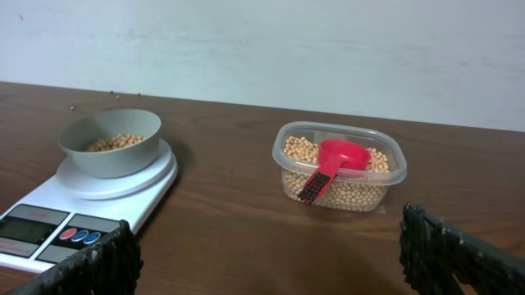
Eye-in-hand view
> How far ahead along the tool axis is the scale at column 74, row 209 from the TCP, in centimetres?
17.1 cm
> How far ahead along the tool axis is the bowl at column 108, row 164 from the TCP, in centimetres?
19.2 cm
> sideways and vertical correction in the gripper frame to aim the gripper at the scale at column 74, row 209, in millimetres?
213 mm to the left, 120 mm down
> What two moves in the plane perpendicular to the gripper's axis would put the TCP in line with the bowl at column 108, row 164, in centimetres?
17.3 cm to the left, 7.3 cm down
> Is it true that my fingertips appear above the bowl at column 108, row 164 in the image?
no
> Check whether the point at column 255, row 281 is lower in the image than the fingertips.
yes
